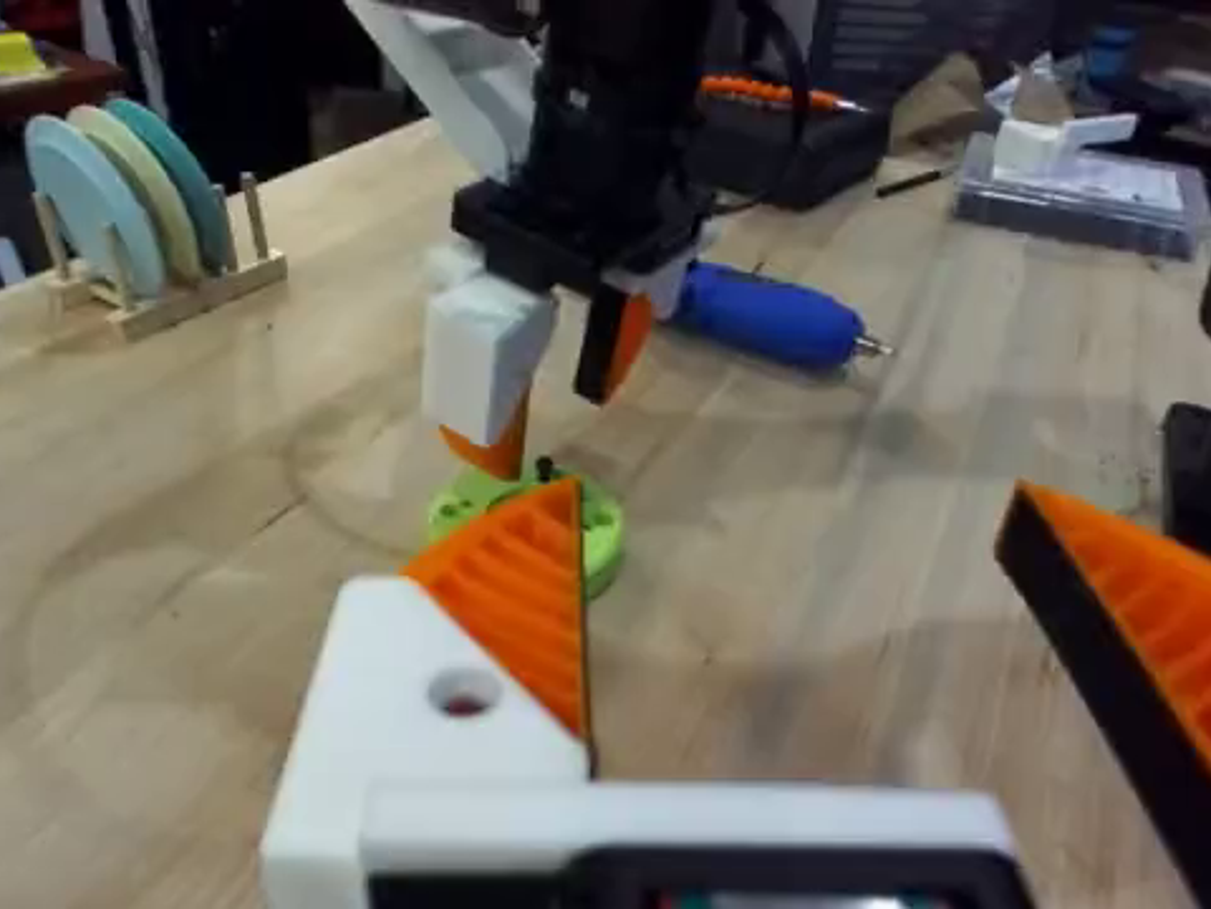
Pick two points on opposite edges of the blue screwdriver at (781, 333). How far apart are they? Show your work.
Physical span ~ 4.6 cm
Endpoints: (773, 359), (797, 287)
Span in the image = sqrt((797 - 773)**2 + (359 - 287)**2) = 76 px
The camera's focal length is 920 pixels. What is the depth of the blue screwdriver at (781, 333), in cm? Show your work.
Distance from the camera = focal length * physical span / span in the image = 920 * 4.6 / 76 = 55.7 cm
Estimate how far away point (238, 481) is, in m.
0.46
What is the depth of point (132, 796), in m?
0.31
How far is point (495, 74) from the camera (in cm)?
36.0
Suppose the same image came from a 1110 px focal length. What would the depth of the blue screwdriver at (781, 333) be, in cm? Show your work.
Distance from the camera = focal length * physical span / span in the image = 1110 * 4.6 / 76 = 67.2 cm
